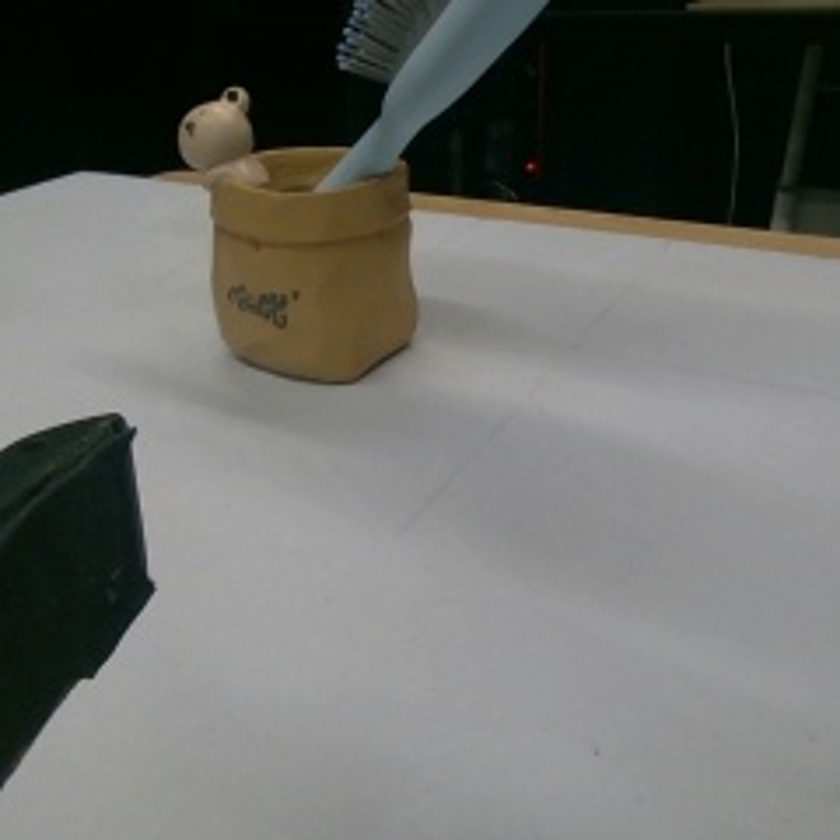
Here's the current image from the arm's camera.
> Is the tan sack-shaped cup small enough across to fit a 0.1 metres opening?
yes
> Need depth of the tan sack-shaped cup from the camera. Report lengths in meters. Round it. Leave out the unit.
0.28
